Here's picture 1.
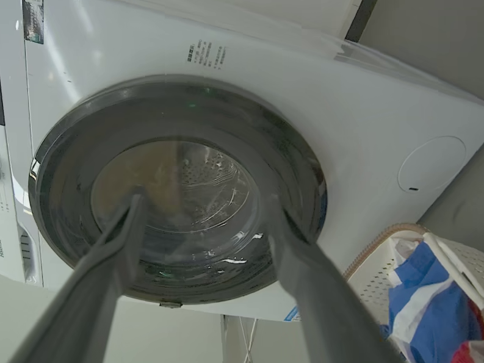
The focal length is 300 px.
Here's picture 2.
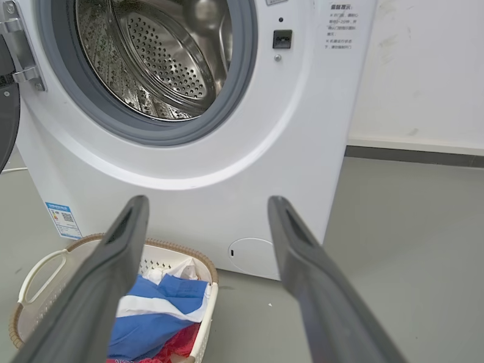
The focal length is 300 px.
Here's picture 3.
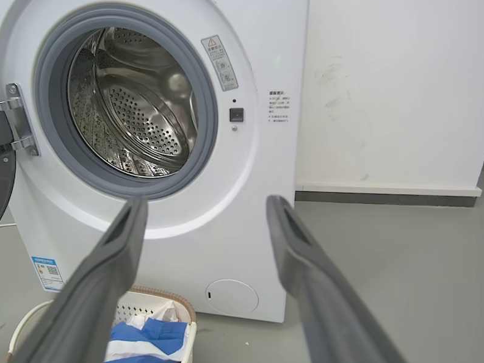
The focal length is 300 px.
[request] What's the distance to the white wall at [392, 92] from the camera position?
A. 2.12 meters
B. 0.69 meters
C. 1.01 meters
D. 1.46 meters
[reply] C
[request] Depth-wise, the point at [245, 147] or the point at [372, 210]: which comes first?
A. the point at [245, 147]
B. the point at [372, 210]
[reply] A
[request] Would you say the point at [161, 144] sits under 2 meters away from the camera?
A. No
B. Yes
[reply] B
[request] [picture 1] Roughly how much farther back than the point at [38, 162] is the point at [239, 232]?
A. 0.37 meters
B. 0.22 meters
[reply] B
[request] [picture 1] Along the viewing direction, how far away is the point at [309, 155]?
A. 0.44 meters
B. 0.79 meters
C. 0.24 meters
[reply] A
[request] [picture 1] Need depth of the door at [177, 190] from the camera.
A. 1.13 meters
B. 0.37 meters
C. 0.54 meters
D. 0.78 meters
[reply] C
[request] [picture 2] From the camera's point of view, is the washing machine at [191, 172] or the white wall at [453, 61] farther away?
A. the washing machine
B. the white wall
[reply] B
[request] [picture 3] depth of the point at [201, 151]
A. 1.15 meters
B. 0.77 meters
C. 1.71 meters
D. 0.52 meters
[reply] D
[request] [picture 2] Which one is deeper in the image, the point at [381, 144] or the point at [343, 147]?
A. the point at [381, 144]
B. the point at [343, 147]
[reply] A
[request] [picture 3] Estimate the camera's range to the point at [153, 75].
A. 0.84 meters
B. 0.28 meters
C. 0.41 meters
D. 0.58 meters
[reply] A
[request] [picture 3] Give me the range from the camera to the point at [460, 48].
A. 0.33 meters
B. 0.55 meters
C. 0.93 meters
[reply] C
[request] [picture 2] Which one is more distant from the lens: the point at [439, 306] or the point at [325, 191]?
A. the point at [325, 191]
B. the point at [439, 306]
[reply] B
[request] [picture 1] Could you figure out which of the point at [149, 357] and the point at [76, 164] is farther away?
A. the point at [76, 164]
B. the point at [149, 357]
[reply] B
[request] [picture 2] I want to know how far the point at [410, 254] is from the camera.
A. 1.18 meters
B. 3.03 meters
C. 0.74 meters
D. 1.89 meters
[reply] C
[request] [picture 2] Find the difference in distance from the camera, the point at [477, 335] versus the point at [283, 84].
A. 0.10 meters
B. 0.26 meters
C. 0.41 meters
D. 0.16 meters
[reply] D
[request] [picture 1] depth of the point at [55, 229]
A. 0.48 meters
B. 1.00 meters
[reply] A
